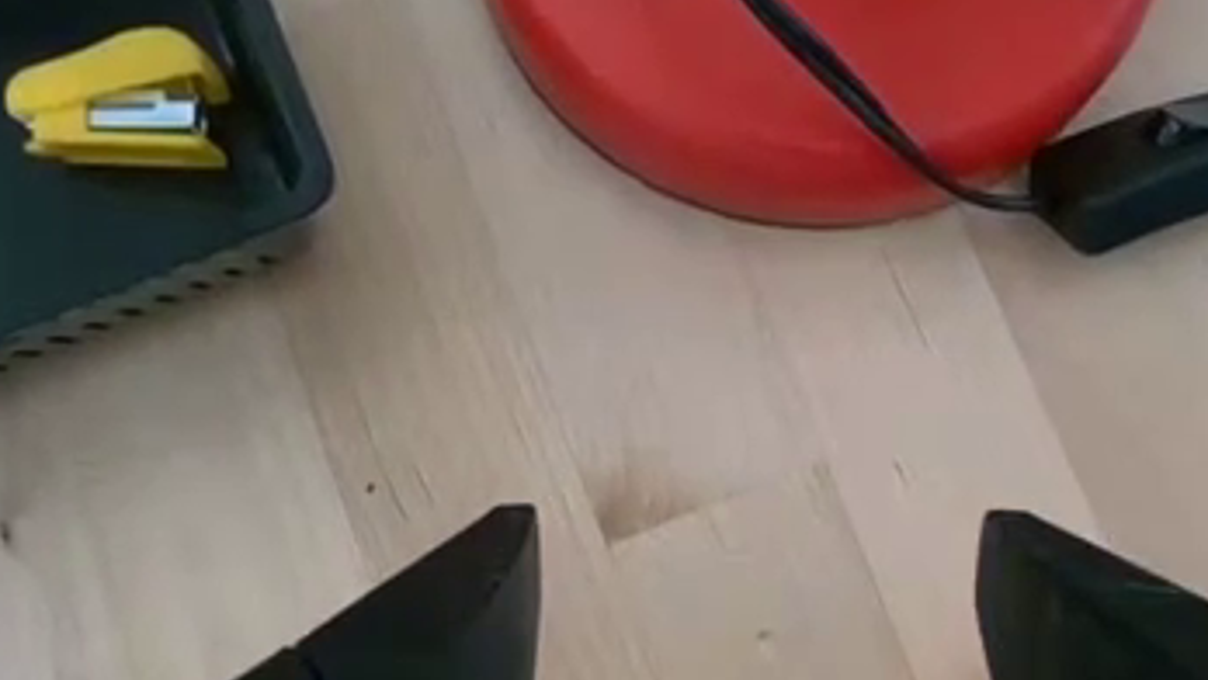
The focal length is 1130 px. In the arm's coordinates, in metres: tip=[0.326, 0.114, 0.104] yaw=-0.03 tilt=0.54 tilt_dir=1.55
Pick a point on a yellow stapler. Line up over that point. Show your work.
Yellow stapler: at (119, 102)
Where the gripper would land: (721, 572)
Error right in the picture: about -0.120 m
Error up in the picture: about 0.090 m
Picture right, in the arm's axes = (cos(yaw), sin(yaw)) = (cos(-0.03), sin(-0.03)) = (1.000, -0.030)
Picture up, in the arm's axes = (-sin(yaw), cos(yaw)) = (0.030, 1.000)
Move = error right * picture right + error up * picture up = -0.120 * (1.000, -0.030) + 0.090 * (0.030, 1.000) = (-0.117, 0.094) m
Goal = tip + move = (0.326, 0.114) + (-0.117, 0.094) = (0.209, 0.208) m
Distance to move = sqrt((-0.117)^2 + 0.094^2) = 0.150 m
Lined up already (within 0.02 m)? 0.150 >= 0.02, so no
